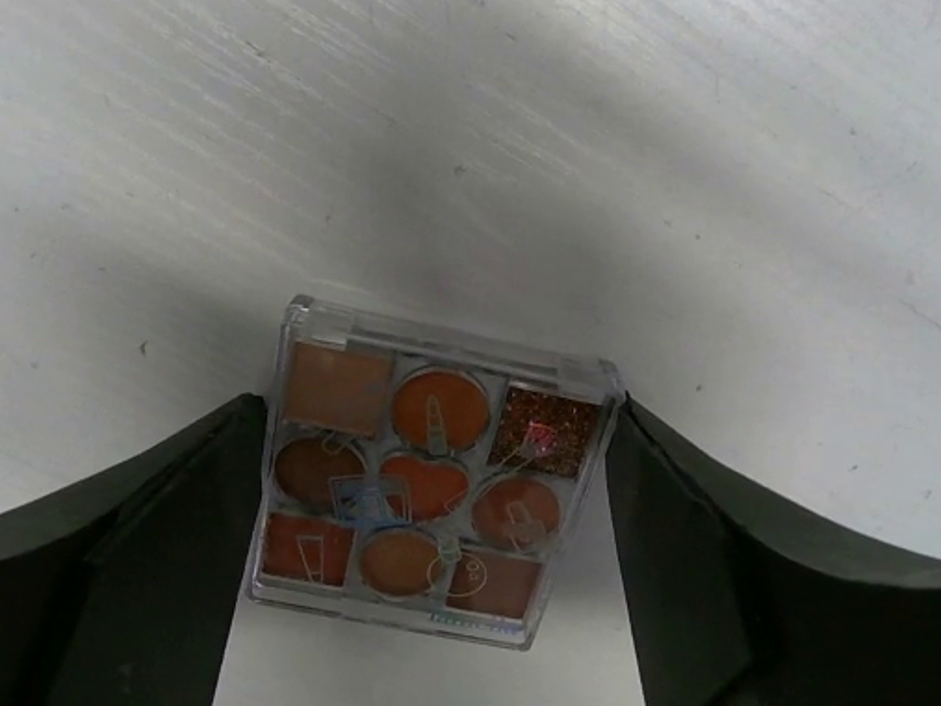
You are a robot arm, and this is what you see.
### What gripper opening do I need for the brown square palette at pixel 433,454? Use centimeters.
6.5

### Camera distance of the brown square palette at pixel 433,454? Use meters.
0.146

